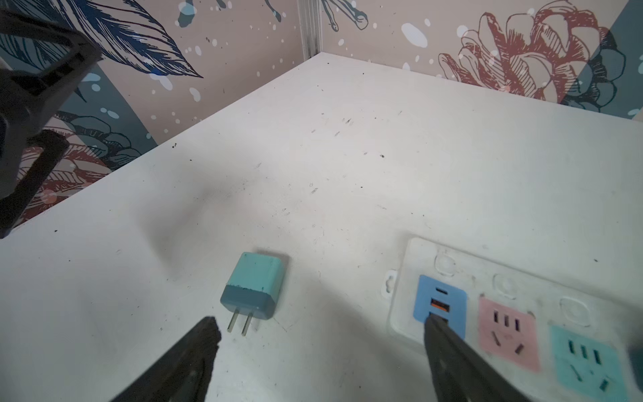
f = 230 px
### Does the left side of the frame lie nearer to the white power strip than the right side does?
no

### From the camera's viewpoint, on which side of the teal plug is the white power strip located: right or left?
right

